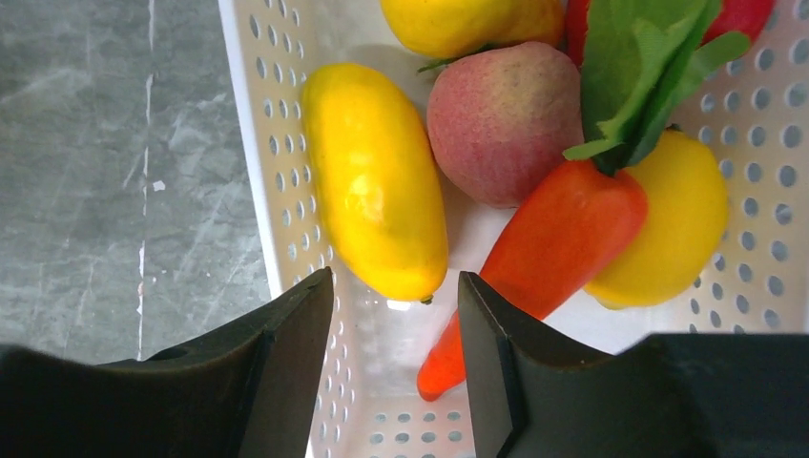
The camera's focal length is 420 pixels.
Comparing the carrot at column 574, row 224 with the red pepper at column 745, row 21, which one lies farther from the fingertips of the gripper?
The red pepper

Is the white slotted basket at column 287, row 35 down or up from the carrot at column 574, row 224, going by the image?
Up

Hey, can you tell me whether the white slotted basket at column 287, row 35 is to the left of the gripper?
Yes

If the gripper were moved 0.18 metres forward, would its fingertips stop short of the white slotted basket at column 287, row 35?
No

